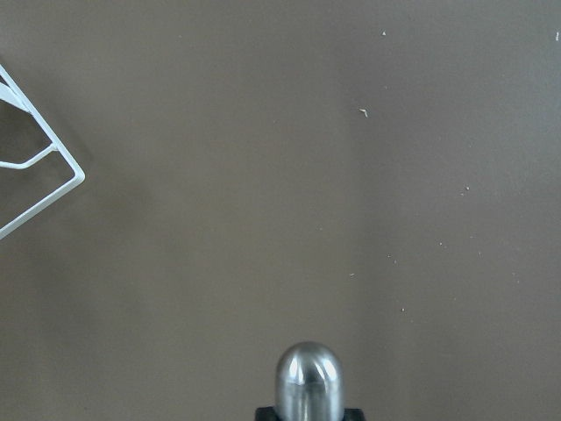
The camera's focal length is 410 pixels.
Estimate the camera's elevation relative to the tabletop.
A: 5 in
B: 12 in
B
